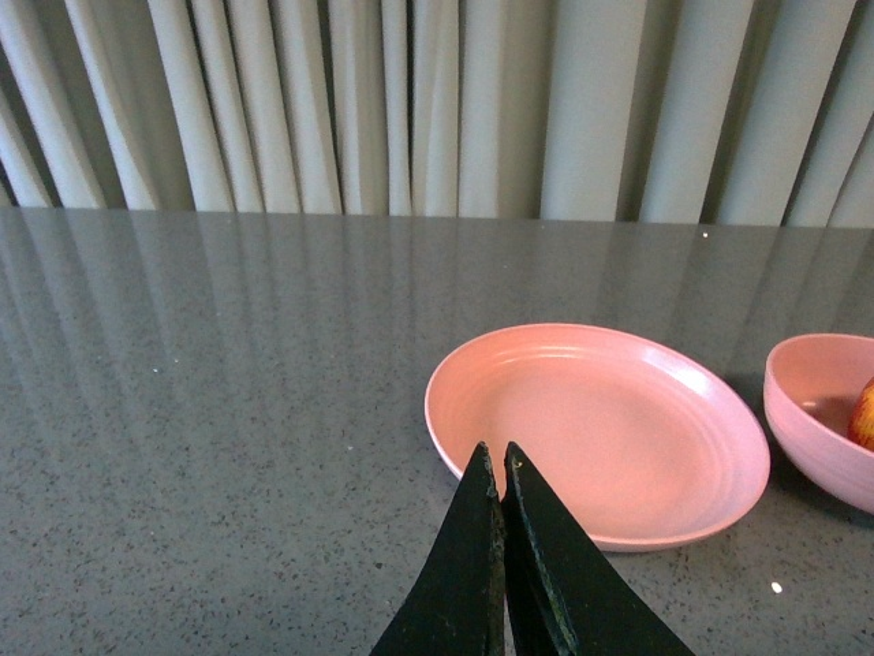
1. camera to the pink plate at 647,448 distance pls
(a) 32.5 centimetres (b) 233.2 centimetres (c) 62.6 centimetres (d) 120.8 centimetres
a
